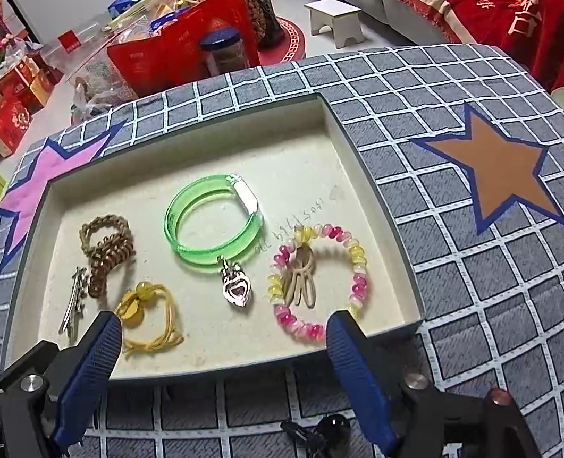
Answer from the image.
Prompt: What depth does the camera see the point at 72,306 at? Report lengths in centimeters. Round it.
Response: 21 centimeters.

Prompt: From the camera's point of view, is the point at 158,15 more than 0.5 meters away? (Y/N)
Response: Y.

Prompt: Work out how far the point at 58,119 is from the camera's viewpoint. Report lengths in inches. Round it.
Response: 65 inches.

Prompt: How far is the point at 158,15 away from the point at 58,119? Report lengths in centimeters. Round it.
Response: 140 centimeters.

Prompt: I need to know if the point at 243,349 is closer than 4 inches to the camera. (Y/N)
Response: N.

